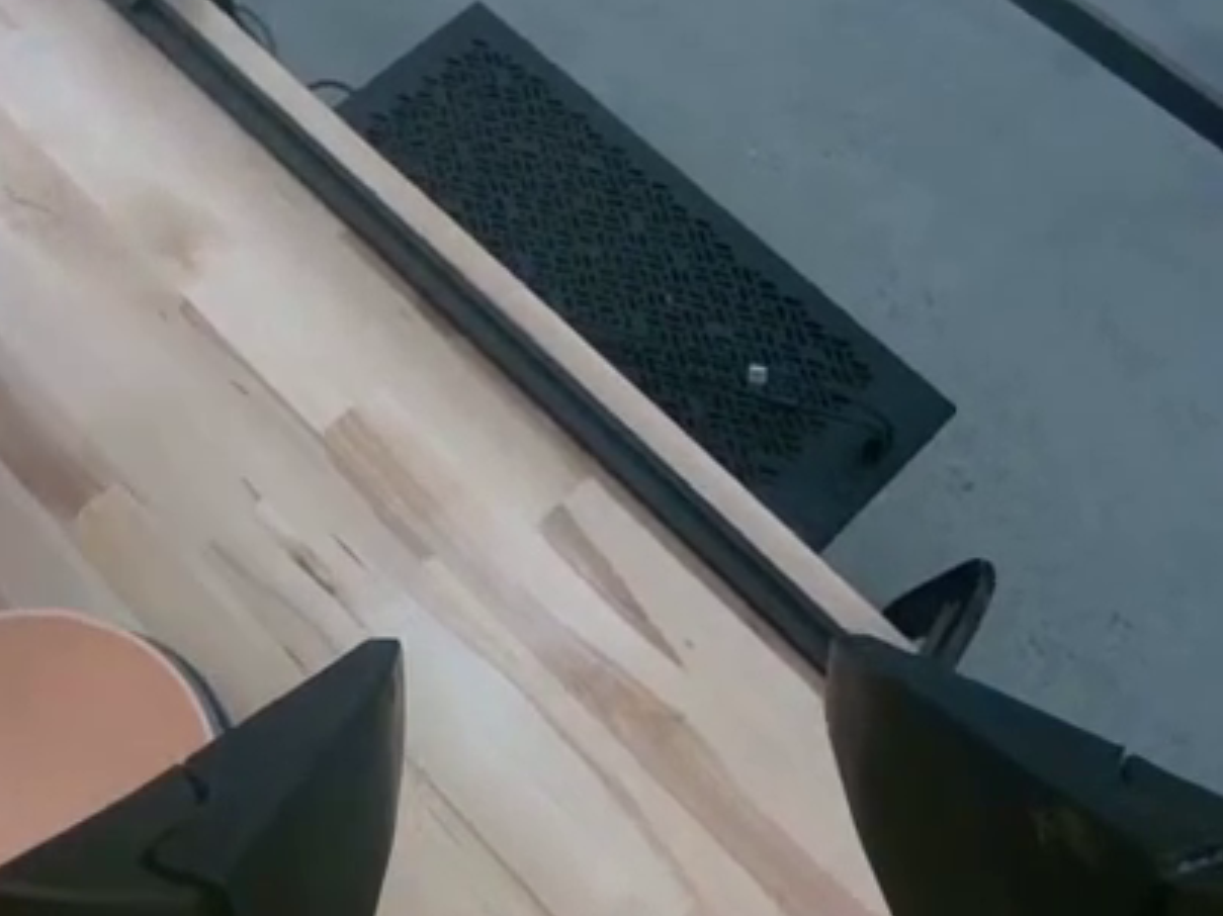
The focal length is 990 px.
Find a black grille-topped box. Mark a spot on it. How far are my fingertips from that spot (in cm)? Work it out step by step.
Where the fingertips would meet: at (618, 670), depth ≈ 10.9 cm
Black grille-topped box: at (784, 389), depth ≈ 84.1 cm
Ahead = object depth - fingertip depth = 84.1 - 10.9 = 73.2 cm
Right of the fingertips ≈ 21.3 cm
Down from the fingertips ≈ -11.5 cm
Straight-line distance = sqrt(ahead^2 + right^2 + down^2) = sqrt(73.2^2 + 21.3^2 + (-11.5)^2) = 77.1 cm
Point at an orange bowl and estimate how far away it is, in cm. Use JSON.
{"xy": [56, 753], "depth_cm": 45.4}
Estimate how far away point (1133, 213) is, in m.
1.60
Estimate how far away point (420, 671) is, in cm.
49.5
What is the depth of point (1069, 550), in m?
1.43
